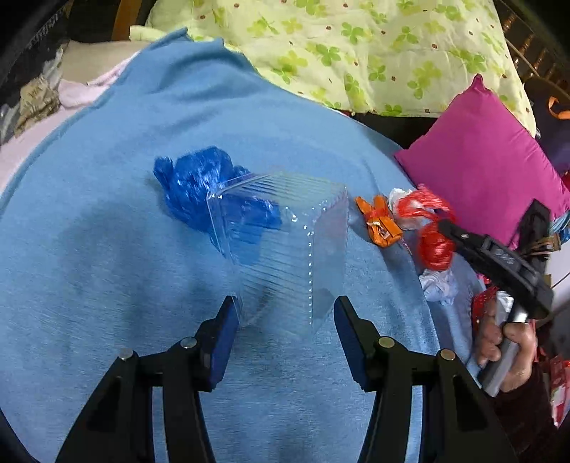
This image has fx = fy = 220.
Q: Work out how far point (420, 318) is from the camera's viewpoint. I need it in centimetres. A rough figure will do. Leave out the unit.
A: 22
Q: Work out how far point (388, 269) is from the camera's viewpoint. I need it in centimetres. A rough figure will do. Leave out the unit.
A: 24
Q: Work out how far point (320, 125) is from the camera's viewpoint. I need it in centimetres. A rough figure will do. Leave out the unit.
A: 41
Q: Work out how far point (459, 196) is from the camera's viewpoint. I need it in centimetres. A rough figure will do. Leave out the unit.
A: 35
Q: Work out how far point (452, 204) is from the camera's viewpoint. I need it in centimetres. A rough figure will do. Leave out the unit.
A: 37
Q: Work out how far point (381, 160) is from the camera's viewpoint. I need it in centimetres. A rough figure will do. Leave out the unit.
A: 44
